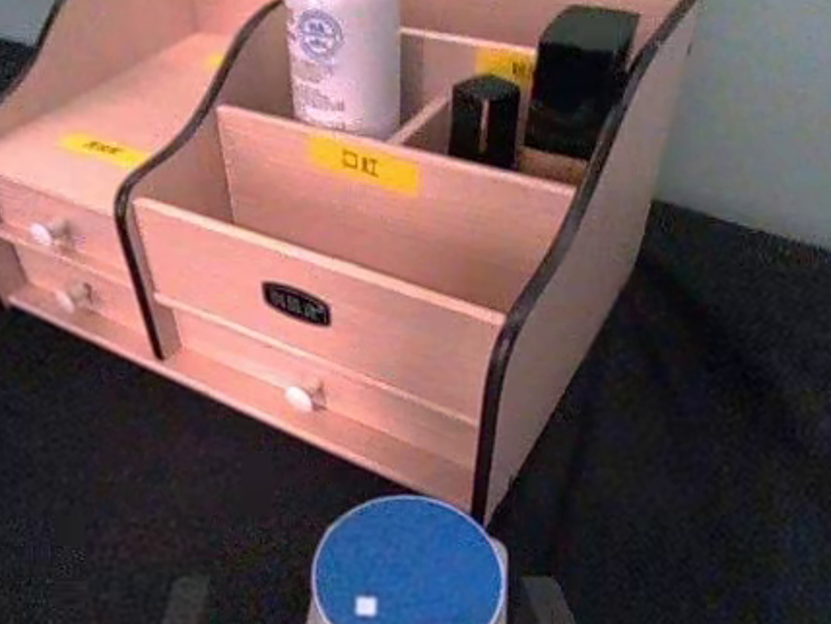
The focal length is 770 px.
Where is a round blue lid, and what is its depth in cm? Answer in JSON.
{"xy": [408, 582], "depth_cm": 21.2}
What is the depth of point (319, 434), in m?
0.318
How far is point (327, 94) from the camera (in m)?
0.297
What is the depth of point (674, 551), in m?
0.272
